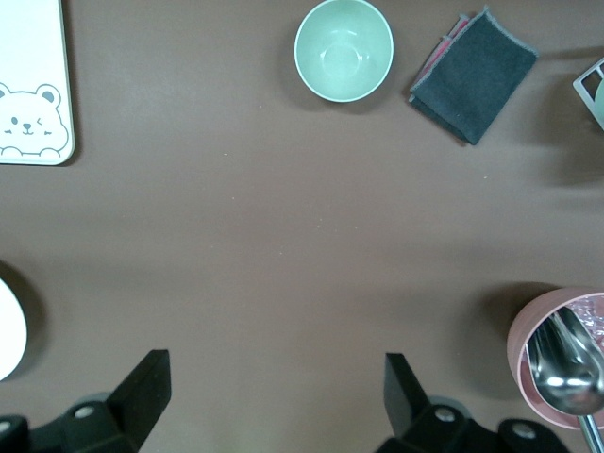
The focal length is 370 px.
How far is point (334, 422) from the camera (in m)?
0.603
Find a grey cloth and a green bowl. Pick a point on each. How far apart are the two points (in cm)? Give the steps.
Grey cloth: at (466, 87), depth ≈ 48.3 cm
Green bowl: at (344, 44), depth ≈ 48.3 cm
Difference in the image plane ≈ 17.2 cm
Depth difference = 48.3 - 48.3 = 0.0 cm
Straight-line distance = sqrt(difference in the image plane^2 + depth difference^2) = sqrt(17.2^2 + 0.0^2) = 17.2 cm
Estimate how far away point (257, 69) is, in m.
0.500
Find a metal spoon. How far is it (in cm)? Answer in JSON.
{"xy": [564, 356], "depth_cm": 50.0}
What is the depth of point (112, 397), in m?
0.115
